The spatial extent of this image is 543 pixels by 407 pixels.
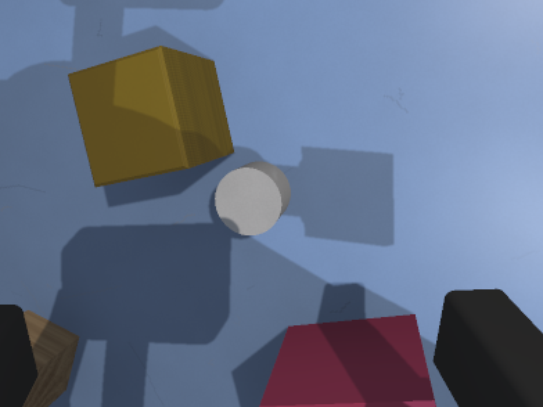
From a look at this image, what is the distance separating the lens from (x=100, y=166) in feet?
0.419

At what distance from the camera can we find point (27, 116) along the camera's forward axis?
18.3cm

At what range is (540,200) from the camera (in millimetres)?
148

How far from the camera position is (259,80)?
0.517ft

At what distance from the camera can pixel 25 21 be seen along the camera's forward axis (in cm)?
17.3

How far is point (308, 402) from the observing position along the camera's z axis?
0.424 feet

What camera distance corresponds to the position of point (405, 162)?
6.05 inches
